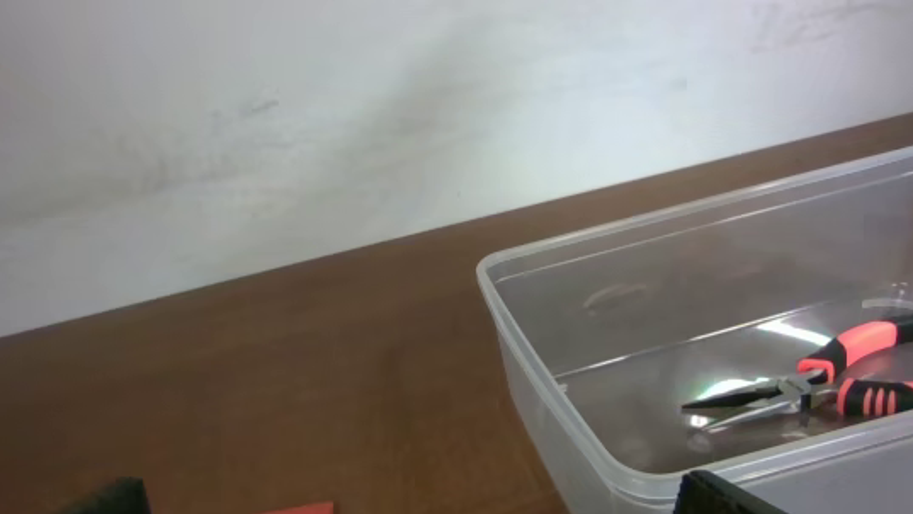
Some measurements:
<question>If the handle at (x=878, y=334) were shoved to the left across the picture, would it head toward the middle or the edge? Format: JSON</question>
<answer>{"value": "the middle"}</answer>
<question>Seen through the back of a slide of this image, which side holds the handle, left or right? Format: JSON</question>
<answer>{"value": "left"}</answer>
